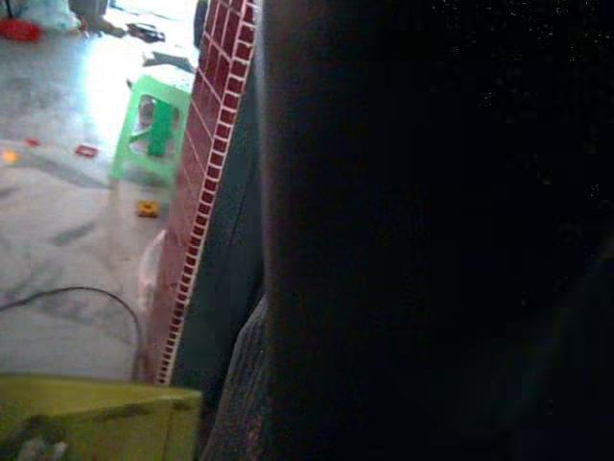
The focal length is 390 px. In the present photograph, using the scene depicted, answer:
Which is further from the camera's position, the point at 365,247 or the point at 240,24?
the point at 240,24

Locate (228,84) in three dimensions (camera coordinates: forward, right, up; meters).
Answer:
(0.447, -0.085, 0.161)

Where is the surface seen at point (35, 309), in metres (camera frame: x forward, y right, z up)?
(0.950, -0.648, -0.200)

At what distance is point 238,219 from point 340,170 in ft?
1.645

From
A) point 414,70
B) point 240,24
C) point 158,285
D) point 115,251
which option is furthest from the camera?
point 115,251

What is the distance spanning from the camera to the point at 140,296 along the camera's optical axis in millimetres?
1048

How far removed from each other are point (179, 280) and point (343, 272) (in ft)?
1.976

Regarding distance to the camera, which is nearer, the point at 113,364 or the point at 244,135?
the point at 244,135

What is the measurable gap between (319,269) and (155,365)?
83.5 cm

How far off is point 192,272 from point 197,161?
175 millimetres

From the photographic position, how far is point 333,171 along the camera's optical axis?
53mm

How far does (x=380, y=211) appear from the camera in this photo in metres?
0.054

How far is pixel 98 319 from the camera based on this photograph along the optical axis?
3.227 feet

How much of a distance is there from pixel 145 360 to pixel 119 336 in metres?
0.122

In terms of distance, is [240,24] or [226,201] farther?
[226,201]

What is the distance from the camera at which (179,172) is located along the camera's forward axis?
2.043 feet

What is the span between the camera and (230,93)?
451 mm

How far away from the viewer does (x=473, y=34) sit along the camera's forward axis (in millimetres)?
48

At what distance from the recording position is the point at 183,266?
1.964 ft

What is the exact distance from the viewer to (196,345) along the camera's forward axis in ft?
2.305

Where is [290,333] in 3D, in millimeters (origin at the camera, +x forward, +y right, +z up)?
(61, -2, -17)

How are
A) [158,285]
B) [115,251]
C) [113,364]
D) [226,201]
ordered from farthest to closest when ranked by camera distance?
[115,251], [113,364], [158,285], [226,201]
